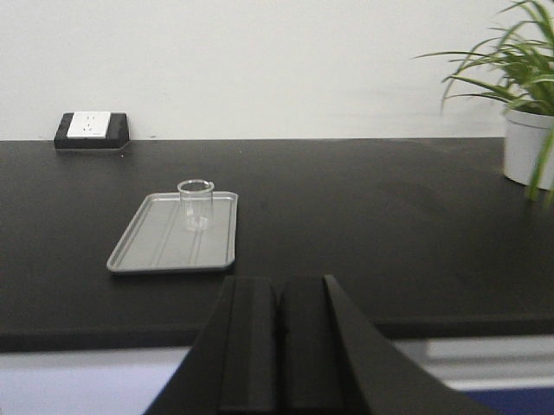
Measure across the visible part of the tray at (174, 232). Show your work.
Physical size ≈ 14.6 cm
Edges: (123, 233), (235, 232)
Size in the image = √((235 - 123)² + (233 - 232)²) = 112 px
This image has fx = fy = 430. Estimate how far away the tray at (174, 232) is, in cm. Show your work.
Distance from the camera = focal length × physical size / size in the image = 430 × 14.6 / 112 = 56.1 cm
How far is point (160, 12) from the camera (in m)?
1.001
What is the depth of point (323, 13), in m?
1.021
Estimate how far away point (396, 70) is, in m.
1.075
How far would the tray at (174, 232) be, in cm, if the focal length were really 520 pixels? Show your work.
Distance from the camera = focal length × physical size / size in the image = 520 × 14.6 / 112 = 67.8 cm
